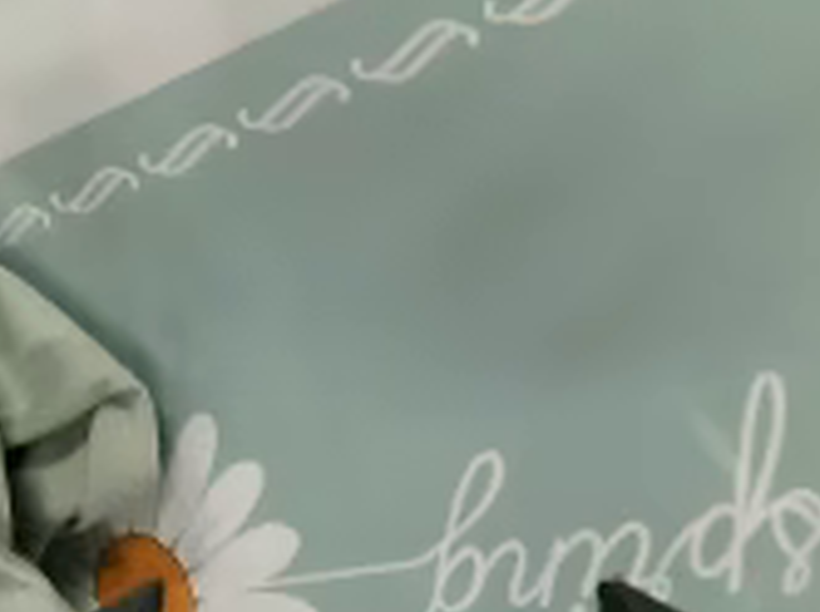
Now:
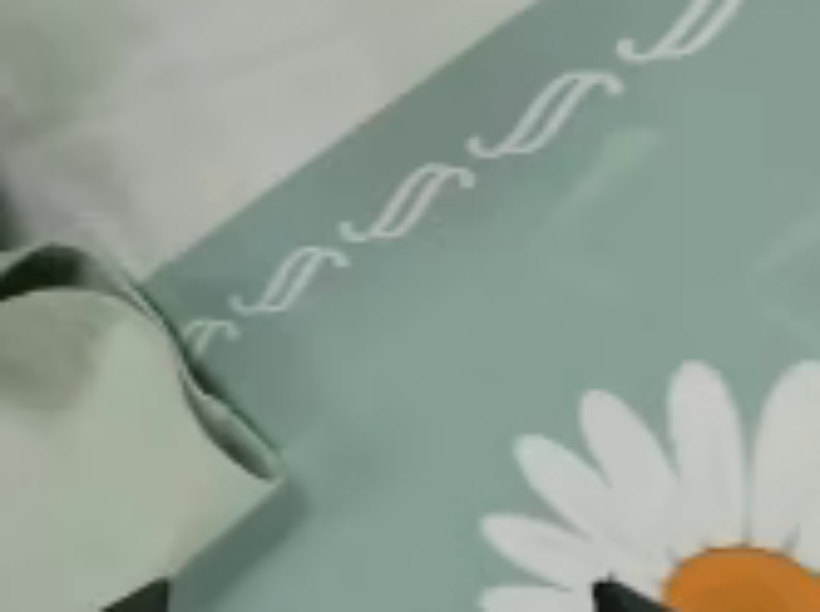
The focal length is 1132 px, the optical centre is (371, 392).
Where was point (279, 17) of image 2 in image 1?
out of view
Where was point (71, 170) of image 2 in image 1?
out of view
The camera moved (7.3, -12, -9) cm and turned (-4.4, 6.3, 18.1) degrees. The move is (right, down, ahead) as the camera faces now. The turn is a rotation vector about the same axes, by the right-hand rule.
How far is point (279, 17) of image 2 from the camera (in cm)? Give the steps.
Match in image 1: out of view, so can't triangulate
Depth ~ 25.7 cm
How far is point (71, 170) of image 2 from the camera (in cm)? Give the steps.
Match in image 1: out of view, so can't triangulate
Depth ~ 29.3 cm
